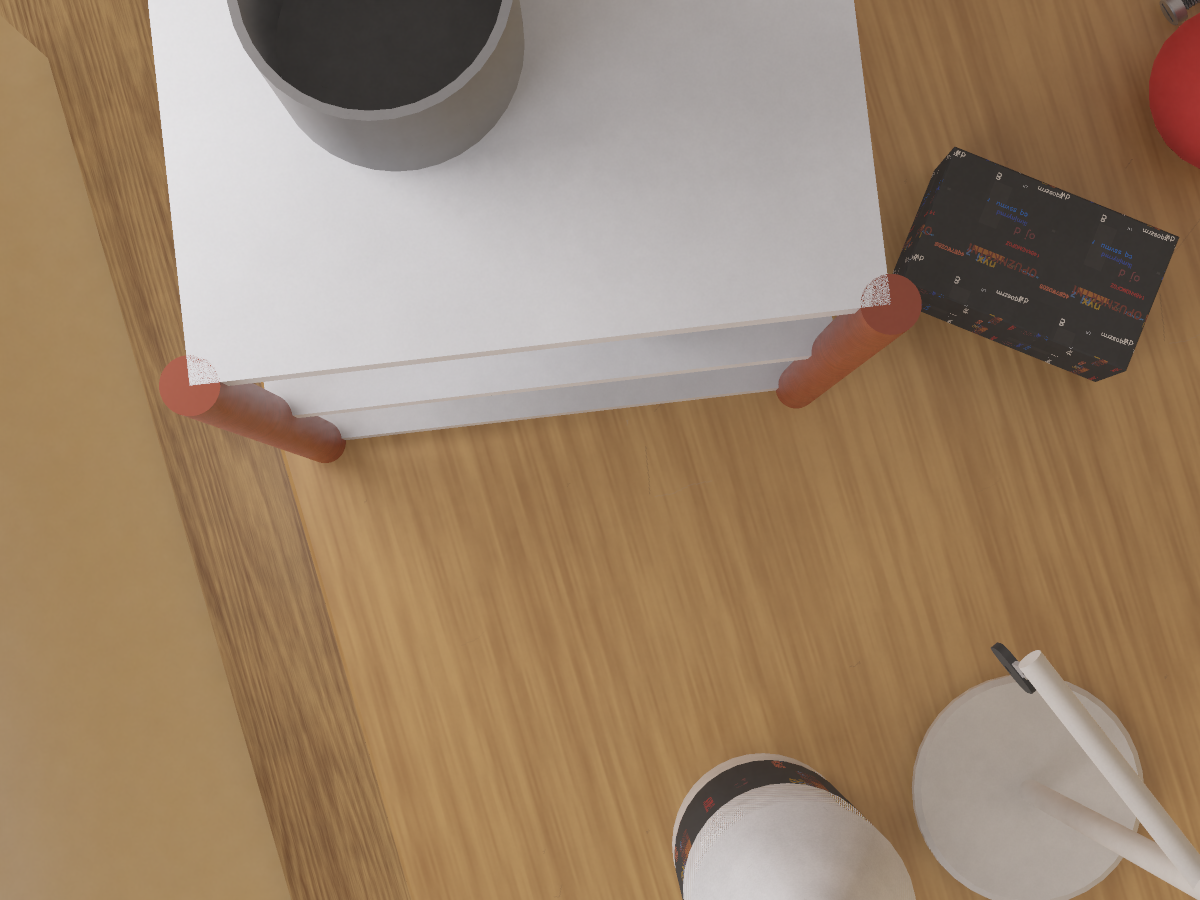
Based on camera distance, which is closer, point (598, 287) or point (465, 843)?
point (598, 287)

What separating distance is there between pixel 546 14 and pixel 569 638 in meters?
0.441

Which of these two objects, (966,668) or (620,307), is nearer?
(620,307)

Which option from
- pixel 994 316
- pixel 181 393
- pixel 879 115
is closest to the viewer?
pixel 181 393

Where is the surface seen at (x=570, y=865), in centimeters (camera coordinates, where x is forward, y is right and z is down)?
(115.4, -1.4, 20.1)

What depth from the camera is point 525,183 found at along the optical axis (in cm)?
78.4

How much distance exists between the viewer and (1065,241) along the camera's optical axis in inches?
43.19

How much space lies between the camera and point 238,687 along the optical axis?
2040mm

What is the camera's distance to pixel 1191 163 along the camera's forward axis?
1.136m

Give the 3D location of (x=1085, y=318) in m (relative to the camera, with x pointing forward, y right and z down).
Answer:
(1.095, 0.223, -0.060)

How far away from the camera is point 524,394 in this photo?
3.762 ft

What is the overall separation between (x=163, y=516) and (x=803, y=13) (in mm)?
1270

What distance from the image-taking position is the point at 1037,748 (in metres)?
1.143

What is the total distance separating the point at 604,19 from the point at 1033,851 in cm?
52.8

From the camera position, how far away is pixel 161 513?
1.961 m

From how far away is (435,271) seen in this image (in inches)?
30.81

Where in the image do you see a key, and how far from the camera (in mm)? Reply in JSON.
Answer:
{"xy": [1012, 667], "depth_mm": 843}

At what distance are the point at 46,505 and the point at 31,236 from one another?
29.4 cm
